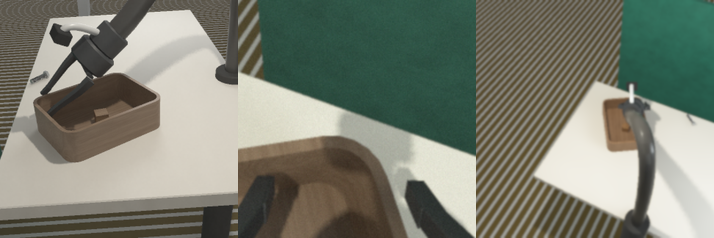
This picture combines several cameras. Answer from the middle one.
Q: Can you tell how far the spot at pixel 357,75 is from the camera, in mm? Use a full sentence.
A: Along the camera's viewing axis, the spot at pixel 357,75 is 680 millimetres out.
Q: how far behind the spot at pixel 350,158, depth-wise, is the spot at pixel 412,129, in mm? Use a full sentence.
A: Relative to the spot at pixel 350,158, the spot at pixel 412,129 is further back by 665 millimetres.
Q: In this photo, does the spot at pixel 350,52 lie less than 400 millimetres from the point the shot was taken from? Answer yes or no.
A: No.
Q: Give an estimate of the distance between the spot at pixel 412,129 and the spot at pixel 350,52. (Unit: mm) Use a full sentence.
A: The distance from the spot at pixel 412,129 to the spot at pixel 350,52 is 312 millimetres.
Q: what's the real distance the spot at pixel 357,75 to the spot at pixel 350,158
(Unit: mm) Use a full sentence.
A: The vector from the spot at pixel 357,75 to the spot at pixel 350,158 has a length of 545 millimetres.
